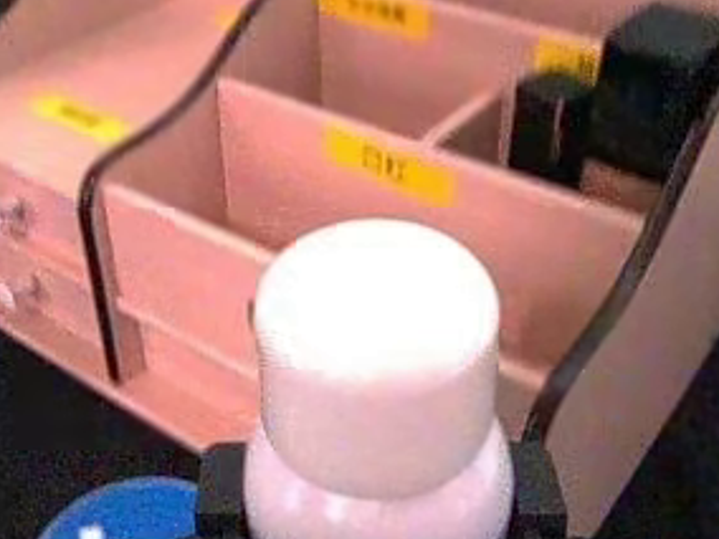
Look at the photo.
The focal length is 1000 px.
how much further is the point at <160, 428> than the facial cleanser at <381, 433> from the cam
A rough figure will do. 0.23 m.
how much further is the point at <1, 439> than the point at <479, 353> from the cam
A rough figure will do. 0.23 m.
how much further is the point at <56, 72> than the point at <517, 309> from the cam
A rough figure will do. 0.09 m.
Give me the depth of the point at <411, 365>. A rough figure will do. 0.12 m.
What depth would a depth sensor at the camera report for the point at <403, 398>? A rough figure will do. 0.12 m.
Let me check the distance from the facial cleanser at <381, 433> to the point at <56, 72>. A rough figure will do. 0.32 m.
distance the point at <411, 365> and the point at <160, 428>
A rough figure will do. 0.25 m.
